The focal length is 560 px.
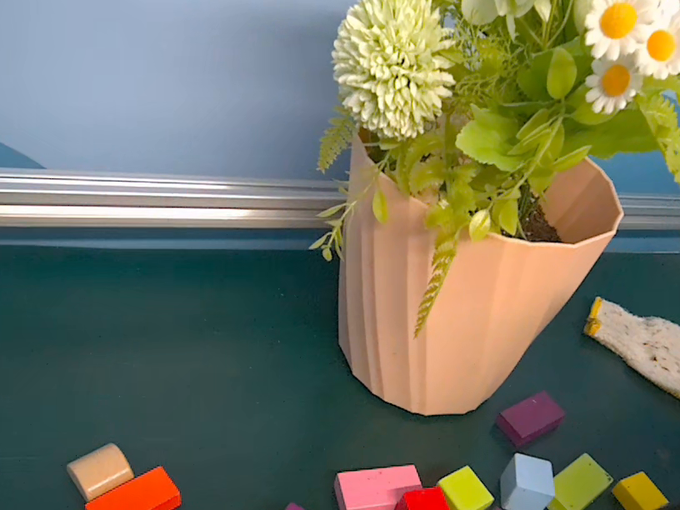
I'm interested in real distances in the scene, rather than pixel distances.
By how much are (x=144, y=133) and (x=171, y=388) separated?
206 millimetres

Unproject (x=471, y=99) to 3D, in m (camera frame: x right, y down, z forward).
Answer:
(0.068, -0.071, 0.297)

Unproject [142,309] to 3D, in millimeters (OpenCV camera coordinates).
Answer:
(-162, 46, 473)

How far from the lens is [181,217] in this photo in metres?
0.495

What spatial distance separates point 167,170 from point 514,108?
330 mm

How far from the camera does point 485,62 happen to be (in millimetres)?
295

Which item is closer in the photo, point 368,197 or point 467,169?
point 467,169

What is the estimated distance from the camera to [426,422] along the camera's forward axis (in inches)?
17.23

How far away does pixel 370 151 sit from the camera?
37.2cm

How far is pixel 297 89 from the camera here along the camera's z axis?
1.682 ft

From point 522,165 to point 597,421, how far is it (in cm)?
30.2

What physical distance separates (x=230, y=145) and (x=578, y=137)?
1.066ft

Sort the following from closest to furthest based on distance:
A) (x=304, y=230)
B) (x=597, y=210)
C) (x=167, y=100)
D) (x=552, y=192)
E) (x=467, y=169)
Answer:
(x=467, y=169) < (x=597, y=210) < (x=552, y=192) < (x=167, y=100) < (x=304, y=230)

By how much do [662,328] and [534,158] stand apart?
16.48 inches

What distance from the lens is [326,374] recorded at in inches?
17.93

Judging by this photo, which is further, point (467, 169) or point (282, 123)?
point (282, 123)

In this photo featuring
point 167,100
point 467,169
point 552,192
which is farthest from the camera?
point 167,100

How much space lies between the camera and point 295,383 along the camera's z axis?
0.443 metres

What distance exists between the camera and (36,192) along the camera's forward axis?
0.463m

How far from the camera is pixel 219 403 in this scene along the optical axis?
41.4cm

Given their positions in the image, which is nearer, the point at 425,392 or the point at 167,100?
the point at 425,392

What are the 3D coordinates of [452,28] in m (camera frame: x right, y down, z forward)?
(0.057, -0.102, 0.296)

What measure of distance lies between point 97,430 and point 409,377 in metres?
0.222
